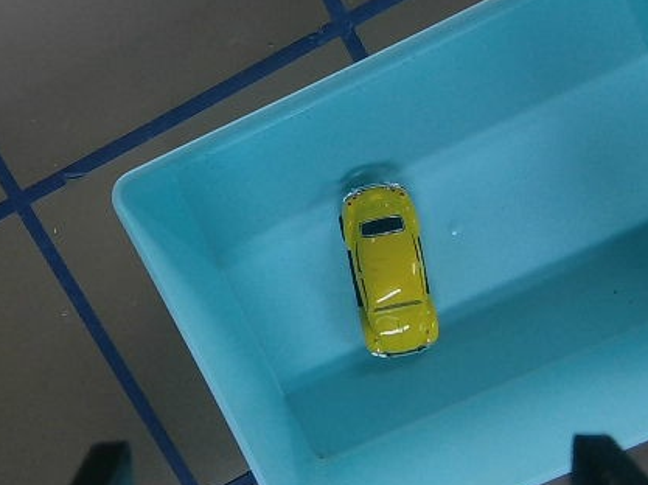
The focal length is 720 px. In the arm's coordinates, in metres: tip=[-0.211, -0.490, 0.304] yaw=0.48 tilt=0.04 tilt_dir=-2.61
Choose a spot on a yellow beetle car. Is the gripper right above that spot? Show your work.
Yellow beetle car: pixel (378, 224)
Where the gripper would land: (331, 238)
Error right in the picture ≈ 0.028 m
Error up in the picture ≈ 0.013 m
Picture right, in the arm's axes = (cos(yaw), sin(yaw)) = (cos(0.48), sin(0.48)) = (0.887, 0.462)
Picture up, in the arm's axes = (-sin(yaw), cos(yaw)) = (-0.462, 0.887)
Move = error right * picture right + error up * picture up = 0.028 * (0.887, 0.462) + 0.013 * (-0.462, 0.887) = (0.019, 0.024) m
Target = tip + move = (-0.211, -0.490) + (0.019, 0.024) = (-0.192, -0.466) m
Length of the move = sqrt(0.019^2 + 0.024^2) = 0.031 m
Lined up (within 0.02 m)? 0.031 >= 0.02, so no
